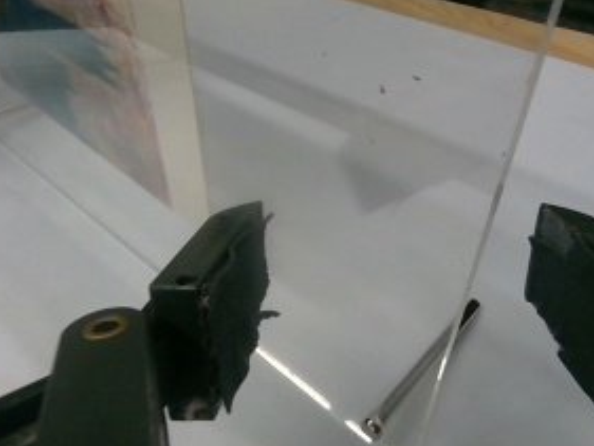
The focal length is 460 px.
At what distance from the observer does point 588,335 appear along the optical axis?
71mm

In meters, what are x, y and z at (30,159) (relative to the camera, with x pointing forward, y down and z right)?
(0.297, -0.039, -0.160)

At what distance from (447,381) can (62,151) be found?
0.855 ft

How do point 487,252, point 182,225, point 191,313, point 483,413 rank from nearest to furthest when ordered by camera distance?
point 191,313, point 483,413, point 487,252, point 182,225

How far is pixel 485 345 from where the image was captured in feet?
0.572

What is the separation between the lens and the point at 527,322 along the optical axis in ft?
0.583

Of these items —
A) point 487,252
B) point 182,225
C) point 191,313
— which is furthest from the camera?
point 182,225

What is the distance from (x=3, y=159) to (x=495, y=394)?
30.4cm

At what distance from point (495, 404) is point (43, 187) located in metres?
0.260

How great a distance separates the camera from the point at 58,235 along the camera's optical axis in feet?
0.819

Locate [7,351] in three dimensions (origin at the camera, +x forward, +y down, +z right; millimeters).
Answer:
(207, 54, -120)

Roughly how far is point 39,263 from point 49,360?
5.7 centimetres

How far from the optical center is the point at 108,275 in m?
0.227

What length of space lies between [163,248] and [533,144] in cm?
20.5

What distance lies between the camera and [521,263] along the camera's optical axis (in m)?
0.196

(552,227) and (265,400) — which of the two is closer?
(552,227)

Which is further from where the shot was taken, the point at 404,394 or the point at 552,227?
the point at 404,394

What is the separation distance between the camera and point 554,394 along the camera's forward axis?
0.158 m

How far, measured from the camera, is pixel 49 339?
209 millimetres

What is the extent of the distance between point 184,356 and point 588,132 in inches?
10.23

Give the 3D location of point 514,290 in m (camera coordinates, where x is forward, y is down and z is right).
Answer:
(0.188, 0.029, 0.094)

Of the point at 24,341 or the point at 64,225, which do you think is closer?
the point at 24,341

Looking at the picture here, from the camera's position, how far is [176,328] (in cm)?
7.3
